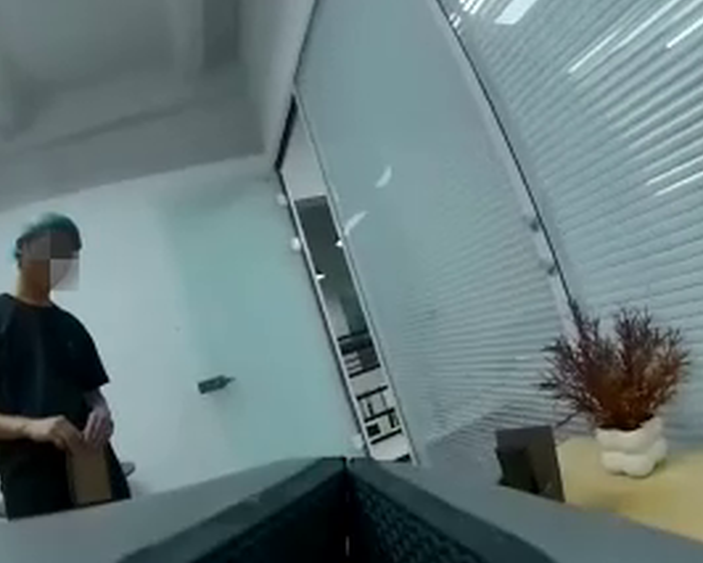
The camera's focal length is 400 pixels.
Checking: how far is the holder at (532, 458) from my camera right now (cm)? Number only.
45.4
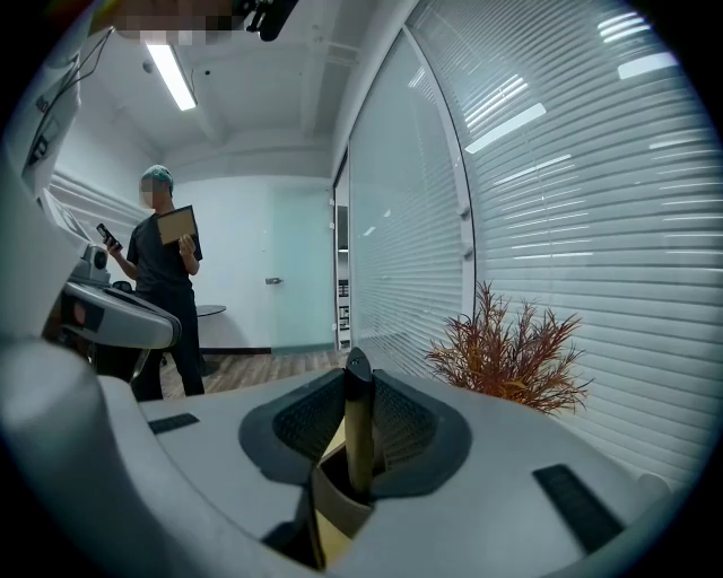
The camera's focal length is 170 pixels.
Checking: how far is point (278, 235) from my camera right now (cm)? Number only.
213.6
